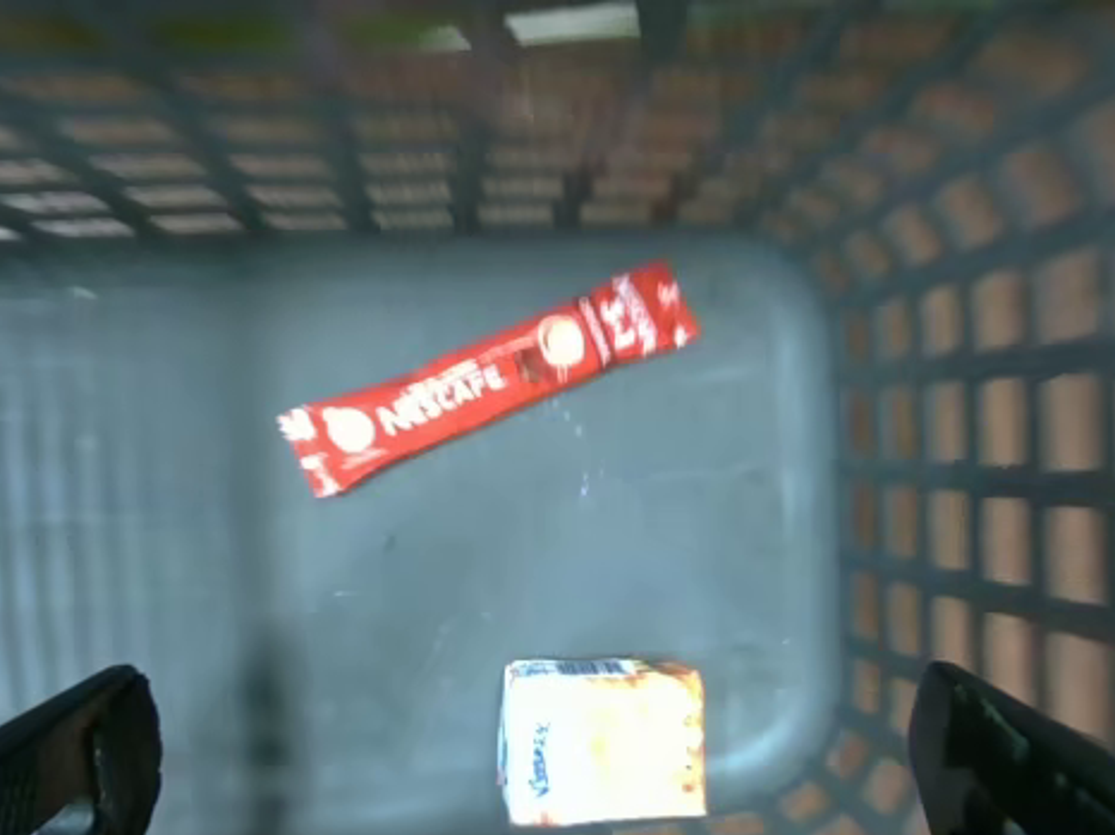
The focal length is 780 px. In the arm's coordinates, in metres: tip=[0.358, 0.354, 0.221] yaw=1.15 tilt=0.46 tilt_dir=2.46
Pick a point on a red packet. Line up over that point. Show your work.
Red packet: pixel (620, 324)
Going straight down, the gripper lands at: (463, 514)
Gap right in the picture ≈ 0.059 m
Gap up in the picture ≈ 0.074 m
Picture right, in the arm's axes = (cos(yaw), sin(yaw)) = (cos(1.15), sin(1.15)) = (0.408, 0.913)
Picture up, in the arm's axes = (-sin(yaw), cos(yaw)) = (-0.913, 0.408)
Move = gap right * picture right + gap up * picture up = 0.059 * (0.408, 0.913) + 0.074 * (-0.913, 0.408) = (-0.043, 0.084) m
Target = tip + move = (0.358, 0.354) + (-0.043, 0.084) = (0.315, 0.438) m
Distance to move = sqrt((-0.043)^2 + 0.084^2) = 0.094 m
Already lined up (within 0.02 m)? 0.094 >= 0.02, so no
